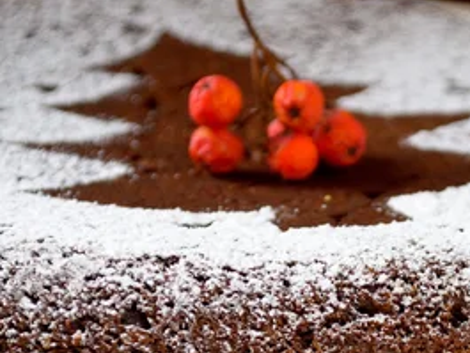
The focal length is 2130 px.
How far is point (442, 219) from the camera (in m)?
0.379
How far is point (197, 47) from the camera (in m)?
0.469
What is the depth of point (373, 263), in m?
0.366
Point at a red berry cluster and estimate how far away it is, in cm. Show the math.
Location: (270, 117)
Endpoints: (197, 82), (360, 158)
Size in pixels = sqrt((360 - 197)^2 + (158 - 82)^2) = 180 px
True size ≈ 3.3 cm
Distance from the camera = focal length * true size / size in pixels = 2130 * 3.3 / 180 = 39.0 cm
